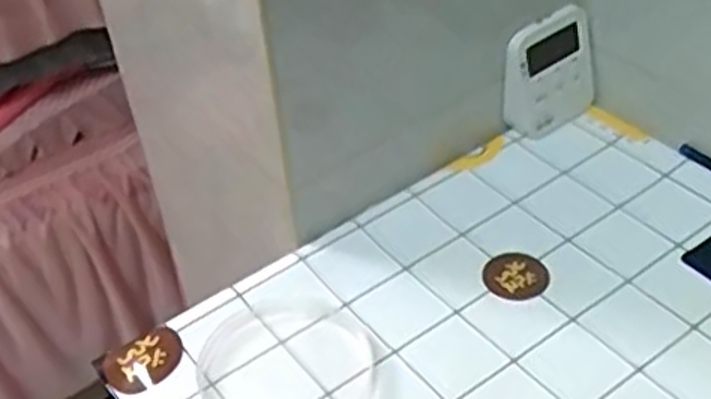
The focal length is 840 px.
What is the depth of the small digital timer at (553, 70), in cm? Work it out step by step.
Opposite edges: (548, 16), (548, 133)
True span ≈ 8.7 cm
Apparent span = 133 - 16 = 117 px
Depth = focal length * true span / apparent span = 840 * 8.7 / 117 = 62.5 cm
